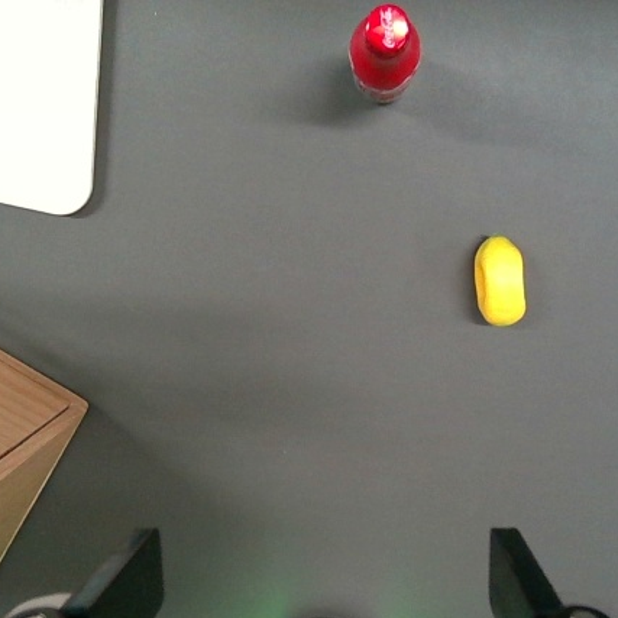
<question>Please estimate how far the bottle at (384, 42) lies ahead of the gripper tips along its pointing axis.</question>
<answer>20.4 cm</answer>
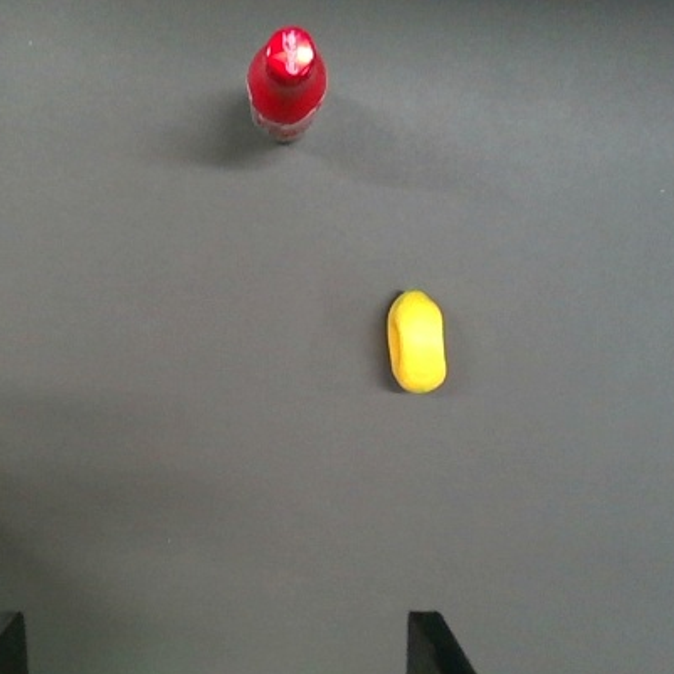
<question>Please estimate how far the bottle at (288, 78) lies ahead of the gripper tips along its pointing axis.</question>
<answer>22.1 cm</answer>
